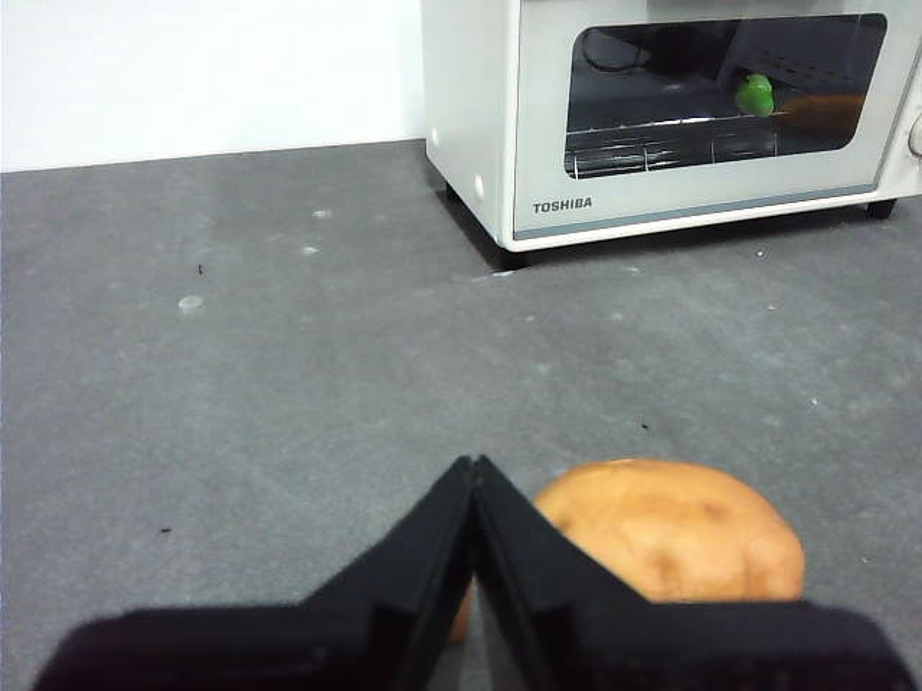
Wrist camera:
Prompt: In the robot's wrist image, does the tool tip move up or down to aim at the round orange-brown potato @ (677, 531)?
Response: down

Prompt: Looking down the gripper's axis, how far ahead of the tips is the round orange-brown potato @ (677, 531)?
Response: 5.2 centimeters

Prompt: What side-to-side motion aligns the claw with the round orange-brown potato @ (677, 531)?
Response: 5.8 centimeters right

